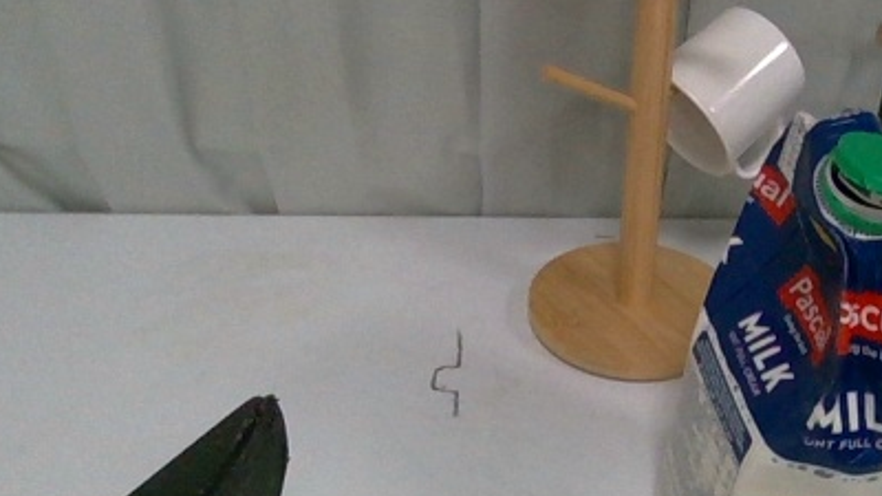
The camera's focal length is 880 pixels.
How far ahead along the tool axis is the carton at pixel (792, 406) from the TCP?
That'd be 15.3 cm.
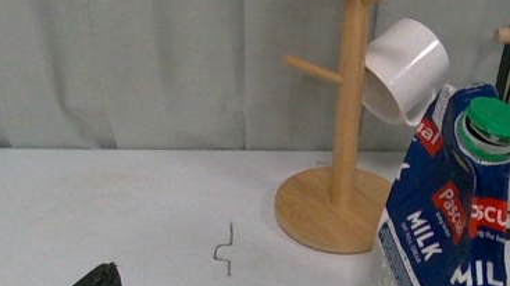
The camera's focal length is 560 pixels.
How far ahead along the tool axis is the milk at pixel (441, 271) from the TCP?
That'd be 15.2 cm.
